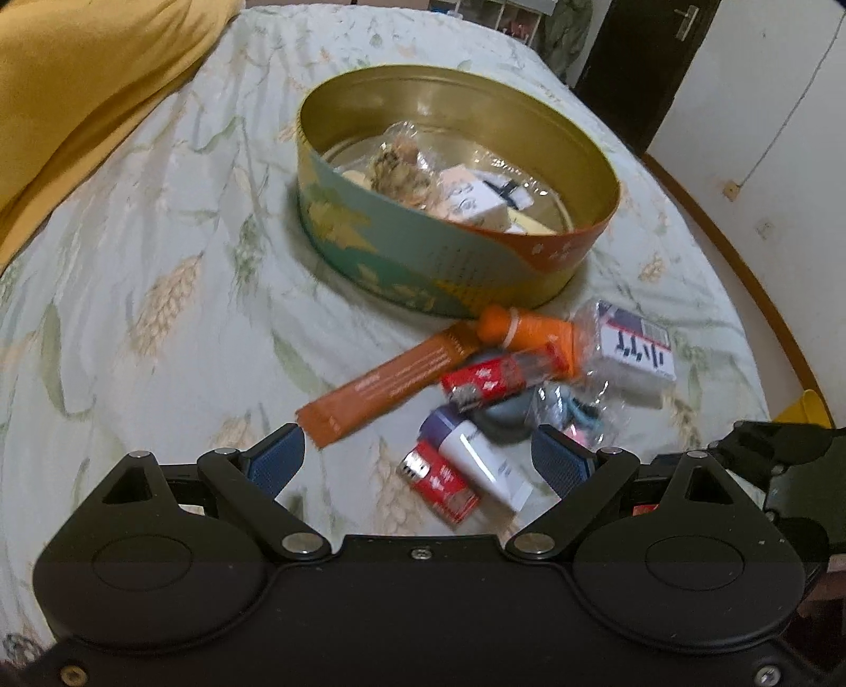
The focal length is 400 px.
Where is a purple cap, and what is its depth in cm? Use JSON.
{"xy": [444, 418], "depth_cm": 21.2}
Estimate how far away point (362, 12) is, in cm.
63.8
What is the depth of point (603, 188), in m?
0.31
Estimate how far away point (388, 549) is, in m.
0.06
